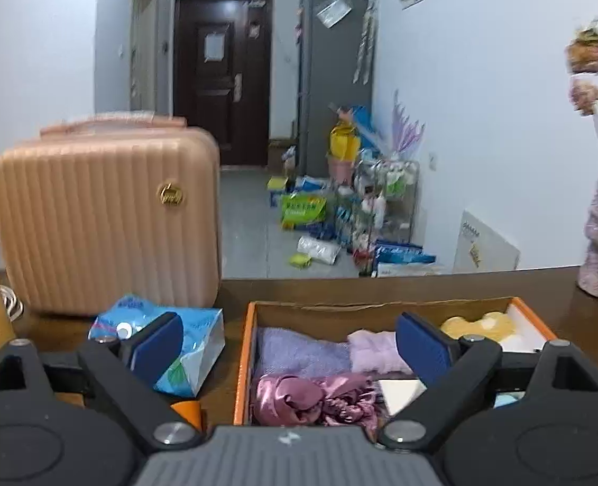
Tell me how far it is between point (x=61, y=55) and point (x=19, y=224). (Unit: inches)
about 94 inches
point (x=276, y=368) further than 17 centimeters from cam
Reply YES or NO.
YES
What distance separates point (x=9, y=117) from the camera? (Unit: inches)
about 84 inches
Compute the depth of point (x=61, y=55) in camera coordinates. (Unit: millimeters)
about 2049 millimeters
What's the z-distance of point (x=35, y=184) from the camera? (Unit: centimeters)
about 39 centimeters
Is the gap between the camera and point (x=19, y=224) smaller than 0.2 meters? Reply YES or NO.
NO
